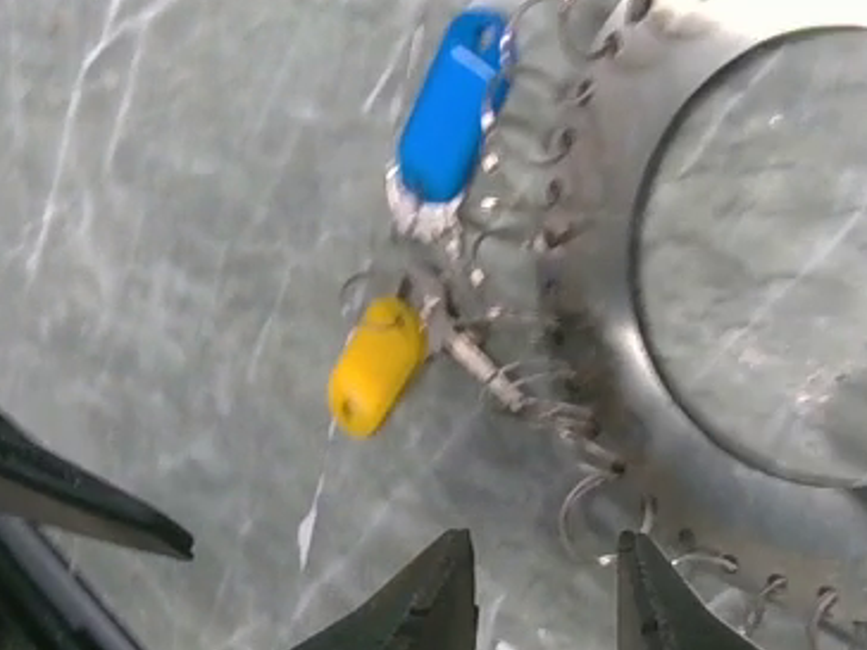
Working up from the photo's lower edge, would the blue key at (439, 144) be met later than the yellow key at (384, 351)? yes
If this photo were turned upside down, which would then appear lower in it: the blue key at (439, 144) or the yellow key at (384, 351)? the blue key
